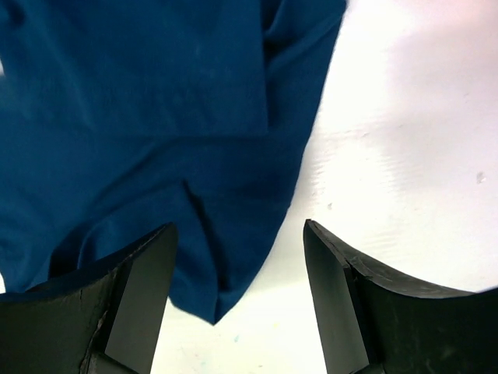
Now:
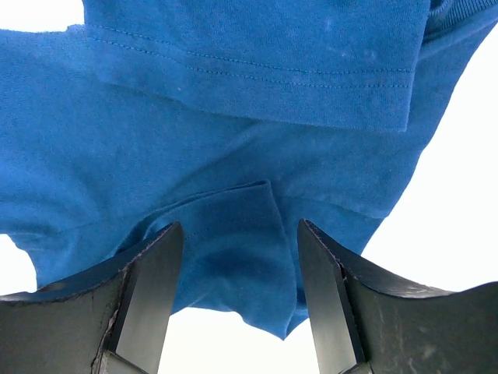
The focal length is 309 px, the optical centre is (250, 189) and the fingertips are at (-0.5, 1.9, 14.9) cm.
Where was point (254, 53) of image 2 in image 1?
[137, 82]
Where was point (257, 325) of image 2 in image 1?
[189, 312]
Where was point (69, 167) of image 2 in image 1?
[15, 189]
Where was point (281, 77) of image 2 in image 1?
[163, 99]
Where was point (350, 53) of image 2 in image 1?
[216, 71]
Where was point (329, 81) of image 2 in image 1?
[203, 97]
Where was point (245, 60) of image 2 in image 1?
[129, 89]
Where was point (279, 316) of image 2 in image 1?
[206, 303]
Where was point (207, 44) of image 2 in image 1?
[95, 80]
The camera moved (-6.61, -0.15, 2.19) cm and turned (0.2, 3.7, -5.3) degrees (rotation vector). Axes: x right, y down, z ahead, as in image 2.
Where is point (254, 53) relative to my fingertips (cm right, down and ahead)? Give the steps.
In image 1: (137, 82)
Lens distortion: small
Corrected for the turn = (137, 82) rotated by (-0.2, -3.7, 5.3) degrees = (125, 69)
Shift in x = 125 − 254 = -129 px
Pixels from centre = 125 − 250 = -125 px
Depth = (focal length × move right − pixels from centre × move ahead) / shift = (309 × (-6.61) − (-125) × 2.19) / (-129) = (-2042.49 − (-273.75)) / (-129) = -1768.74 / (-129) = 13.7 cm
Right of the camera = (x − centre x) × depth / focal length = (254 − 250) × 13.7 / 309 = 0.2 cm
Down from the camera = (y − centre y) × depth / focal length = (53 − 189) × 13.7 / 309 = -6.0 cm
Offset = (right, down, depth) − fingertips = (0.2, -6.0, 13.7) − (-0.5, 1.9, 14.9) = (0.7, -7.9, -1.2) cm
Is that point where the fingertips would close? no
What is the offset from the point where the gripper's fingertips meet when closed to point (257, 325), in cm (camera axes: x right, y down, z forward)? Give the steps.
In image 1: (189, 312)
Lens distortion: small
Corrected for the turn = (189, 312) rotated by (-0.2, -3.7, 5.3) degrees = (156, 308)
Shift in x = 156 − 257 = -101 px
Pixels from centre = 156 − 250 = -94 px
Depth = (focal length × move right − pixels from centre × move ahead) / shift = (309 × (-6.61) − (-94) × 2.19) / (-101) = (-2042.49 − (-205.86)) / (-101) = -1836.63 / (-101) = 18.2 cm
Right of the camera = (x − centre x) × depth / focal length = (257 − 250) × 18.2 / 309 = 0.4 cm
Down from the camera = (y − centre y) × depth / focal length = (325 − 189) × 18.2 / 309 = 8.0 cm
Offset = (right, down, depth) − fingertips = (0.4, 8.0, 18.2) − (-0.5, 1.9, 14.9) = (0.9, 6.1, 3.3) cm
Is that point where the fingertips would close? no
